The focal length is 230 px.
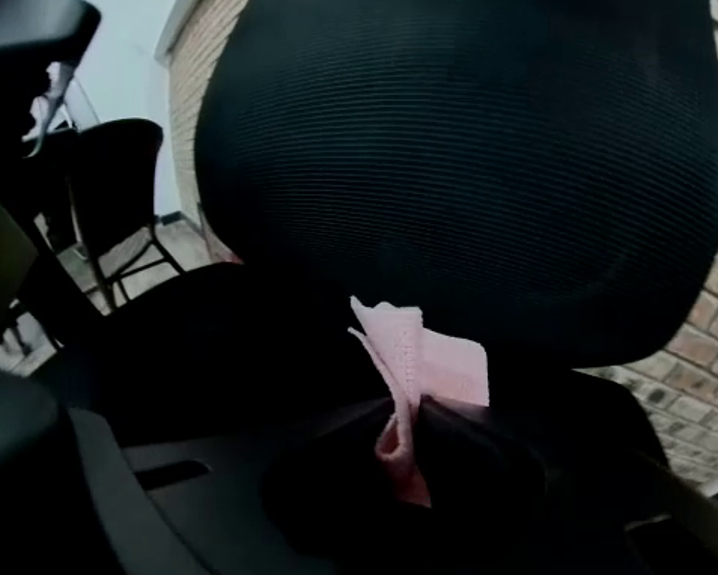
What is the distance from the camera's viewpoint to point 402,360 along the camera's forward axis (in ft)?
0.342

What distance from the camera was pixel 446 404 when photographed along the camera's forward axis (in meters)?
0.086

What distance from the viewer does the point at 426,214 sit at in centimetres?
15.2

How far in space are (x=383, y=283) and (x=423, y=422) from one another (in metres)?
0.116

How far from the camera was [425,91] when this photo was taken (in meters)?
0.116

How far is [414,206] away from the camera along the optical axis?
154 mm

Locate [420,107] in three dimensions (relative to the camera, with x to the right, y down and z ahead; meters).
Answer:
(0.036, -0.121, 0.122)

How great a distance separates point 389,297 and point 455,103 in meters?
0.152

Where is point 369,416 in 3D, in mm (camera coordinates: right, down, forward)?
(3, 52, 86)

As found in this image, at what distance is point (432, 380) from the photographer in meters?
0.103

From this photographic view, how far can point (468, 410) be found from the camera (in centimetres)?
7.5

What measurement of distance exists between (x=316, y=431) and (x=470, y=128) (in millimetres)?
177

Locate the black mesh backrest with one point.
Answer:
(467,121)

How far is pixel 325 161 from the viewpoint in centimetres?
17.0
